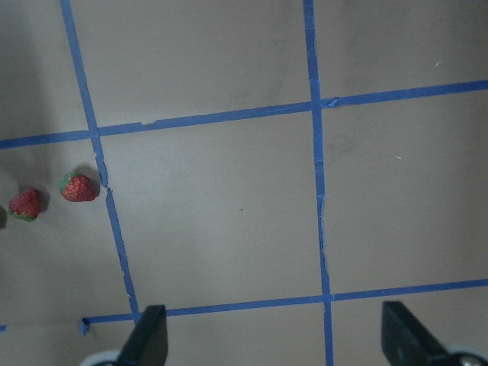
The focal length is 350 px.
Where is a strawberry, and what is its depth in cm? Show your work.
Location: (24, 207)
Edges: (24, 191), (24, 219)
Apparent size = 219 - 191 = 28 px
True size ≈ 3.1 cm
Depth = focal length · true size / apparent size = 350 · 3.1 / 28 = 38.8 cm
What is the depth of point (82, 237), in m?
0.42
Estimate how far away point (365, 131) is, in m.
0.38
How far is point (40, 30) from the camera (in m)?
0.36
